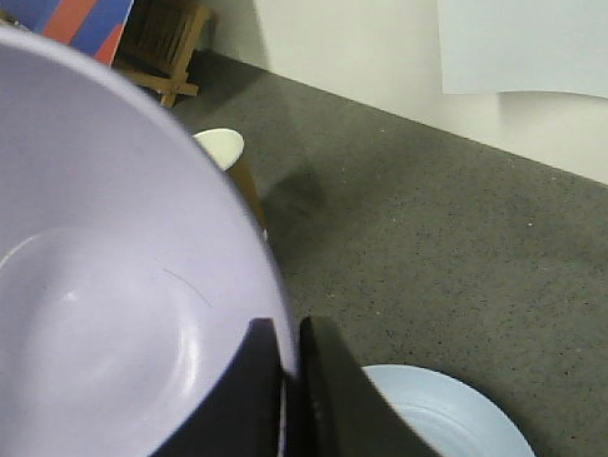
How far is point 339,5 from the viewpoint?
2.612ft

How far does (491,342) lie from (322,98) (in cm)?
48.2

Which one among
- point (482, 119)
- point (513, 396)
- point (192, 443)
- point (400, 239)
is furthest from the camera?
point (482, 119)

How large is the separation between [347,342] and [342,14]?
44.6 centimetres

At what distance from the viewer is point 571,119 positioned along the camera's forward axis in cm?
64.3

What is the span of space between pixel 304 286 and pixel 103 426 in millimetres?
490

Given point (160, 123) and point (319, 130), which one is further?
point (319, 130)

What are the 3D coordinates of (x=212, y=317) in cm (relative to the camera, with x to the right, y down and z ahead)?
(-2.2, 2.2, 15.2)

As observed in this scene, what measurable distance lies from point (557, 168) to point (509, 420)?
0.318 m

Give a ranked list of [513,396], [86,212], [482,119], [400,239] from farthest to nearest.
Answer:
1. [482,119]
2. [400,239]
3. [513,396]
4. [86,212]

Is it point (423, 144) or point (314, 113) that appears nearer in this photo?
point (423, 144)

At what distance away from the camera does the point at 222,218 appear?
0.135m

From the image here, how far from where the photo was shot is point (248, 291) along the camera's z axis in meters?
0.139

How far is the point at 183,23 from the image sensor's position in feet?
3.160

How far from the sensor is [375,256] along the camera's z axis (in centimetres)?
65.2

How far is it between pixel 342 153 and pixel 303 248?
0.566 ft

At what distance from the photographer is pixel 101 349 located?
16.1 centimetres

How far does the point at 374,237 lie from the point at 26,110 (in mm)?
561

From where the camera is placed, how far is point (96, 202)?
15.0 centimetres

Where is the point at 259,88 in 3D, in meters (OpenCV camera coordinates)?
(-0.068, -0.222, 0.968)

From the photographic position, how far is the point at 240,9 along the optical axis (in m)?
0.931

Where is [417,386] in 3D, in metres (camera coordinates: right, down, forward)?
(0.091, 0.126, 0.505)

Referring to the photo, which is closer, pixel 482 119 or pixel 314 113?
pixel 482 119
